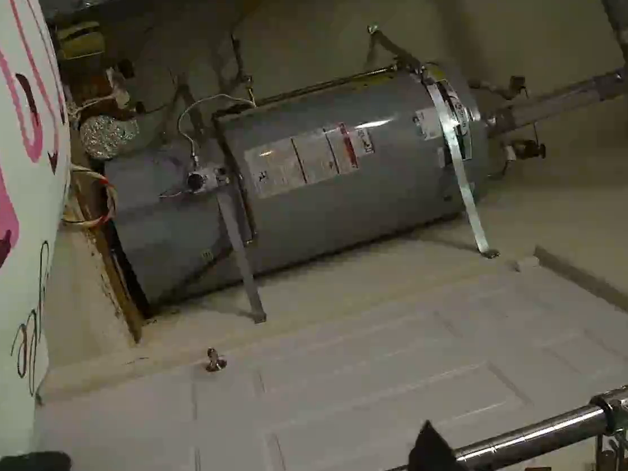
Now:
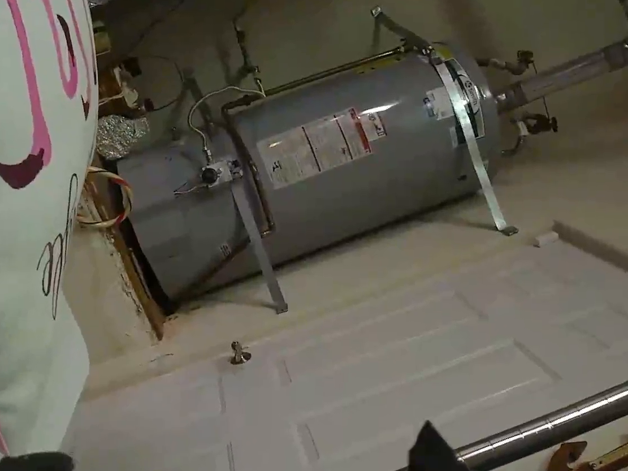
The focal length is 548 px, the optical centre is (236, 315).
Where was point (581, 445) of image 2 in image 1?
[545, 470]
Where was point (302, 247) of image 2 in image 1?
[284, 258]
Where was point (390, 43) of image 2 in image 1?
[383, 60]
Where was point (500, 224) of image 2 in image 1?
[482, 246]
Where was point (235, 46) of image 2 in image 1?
[230, 54]
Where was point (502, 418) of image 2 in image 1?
[476, 433]
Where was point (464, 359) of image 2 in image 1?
[437, 379]
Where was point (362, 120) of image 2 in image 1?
[351, 135]
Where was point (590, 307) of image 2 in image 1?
[565, 333]
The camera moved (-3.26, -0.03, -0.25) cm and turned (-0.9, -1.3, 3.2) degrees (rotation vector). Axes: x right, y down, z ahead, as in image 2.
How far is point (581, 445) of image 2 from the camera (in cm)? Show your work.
Same point in image 1: (545, 470)
Lens distortion: too large to triangulate
Estimated depth: about 96.7 cm
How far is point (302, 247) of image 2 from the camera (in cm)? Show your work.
Same point in image 1: (284, 258)
Lens distortion: small
With the camera's turn undone = (284, 258) rotated by (0.9, 1.3, -3.2) degrees = (293, 246)
Disparity in x = 293 - 302 = -9 px, too small to triangulate
Estimated depth: about 215.9 cm
